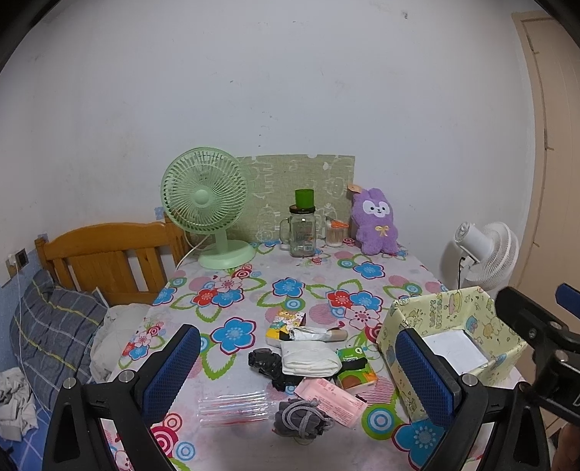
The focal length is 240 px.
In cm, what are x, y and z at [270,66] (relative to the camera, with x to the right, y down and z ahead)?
(-6.5, -53.1, 59.8)

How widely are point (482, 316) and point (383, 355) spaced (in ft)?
0.643

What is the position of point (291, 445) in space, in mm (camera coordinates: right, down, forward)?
(0, 242, 193)

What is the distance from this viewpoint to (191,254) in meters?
0.715

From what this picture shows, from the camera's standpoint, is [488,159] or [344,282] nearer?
[344,282]

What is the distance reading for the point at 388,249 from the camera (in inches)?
26.07

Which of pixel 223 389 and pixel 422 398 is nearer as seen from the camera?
pixel 422 398

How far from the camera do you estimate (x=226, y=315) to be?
0.436 meters

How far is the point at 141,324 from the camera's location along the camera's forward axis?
0.393 m

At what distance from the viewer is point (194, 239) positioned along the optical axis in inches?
30.55

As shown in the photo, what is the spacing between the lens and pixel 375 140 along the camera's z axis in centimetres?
69.7

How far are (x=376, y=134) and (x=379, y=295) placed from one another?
1.705 feet

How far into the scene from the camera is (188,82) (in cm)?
59.2

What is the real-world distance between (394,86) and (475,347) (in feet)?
2.574

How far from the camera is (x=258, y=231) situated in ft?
2.578

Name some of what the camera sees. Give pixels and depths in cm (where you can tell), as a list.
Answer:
- pink packet (331, 399): 23.7 cm
- green tissue pack (357, 373): 26.6 cm
- folded white cloth (310, 359): 26.4 cm
- clear plastic sleeve (233, 407)
- flowered tablecloth (295, 290): 51.1 cm
- small orange-lidded jar (335, 235): 71.7 cm

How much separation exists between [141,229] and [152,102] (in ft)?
1.463
